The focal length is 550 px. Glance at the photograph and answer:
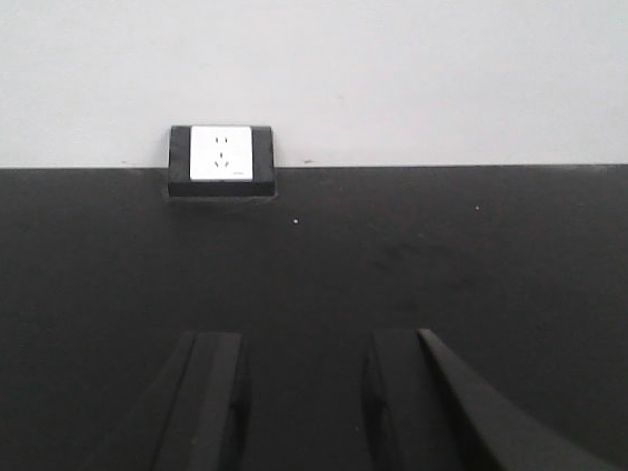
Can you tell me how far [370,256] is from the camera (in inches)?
26.88

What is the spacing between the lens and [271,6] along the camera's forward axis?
73.0cm

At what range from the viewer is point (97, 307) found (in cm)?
58.0

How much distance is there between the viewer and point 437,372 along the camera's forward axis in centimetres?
9.8

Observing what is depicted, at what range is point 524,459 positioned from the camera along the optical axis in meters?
0.073

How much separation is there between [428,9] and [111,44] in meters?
0.434

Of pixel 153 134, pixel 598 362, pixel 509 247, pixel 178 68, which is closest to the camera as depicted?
pixel 598 362

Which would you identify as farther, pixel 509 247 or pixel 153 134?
pixel 153 134

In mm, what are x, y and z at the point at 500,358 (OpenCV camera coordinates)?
(185, 122, 553)

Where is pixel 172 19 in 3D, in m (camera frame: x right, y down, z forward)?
(-0.187, -0.288, 0.724)

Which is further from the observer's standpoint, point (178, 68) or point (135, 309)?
point (178, 68)

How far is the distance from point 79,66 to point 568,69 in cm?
70.5

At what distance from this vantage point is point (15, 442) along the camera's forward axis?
1.466ft

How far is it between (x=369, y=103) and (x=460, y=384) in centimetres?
77.1

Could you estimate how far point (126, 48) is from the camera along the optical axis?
73.8 cm

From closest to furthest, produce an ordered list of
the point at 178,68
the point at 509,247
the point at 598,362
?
the point at 598,362
the point at 509,247
the point at 178,68

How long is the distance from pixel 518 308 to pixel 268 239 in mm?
306

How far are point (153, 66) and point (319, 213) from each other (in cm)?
30.8

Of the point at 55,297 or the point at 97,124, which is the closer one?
the point at 55,297

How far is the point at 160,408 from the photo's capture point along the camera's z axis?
9.0cm

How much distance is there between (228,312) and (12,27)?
0.479m

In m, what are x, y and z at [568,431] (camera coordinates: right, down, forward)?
(0.220, 0.170, 0.486)

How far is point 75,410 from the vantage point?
1.559 ft
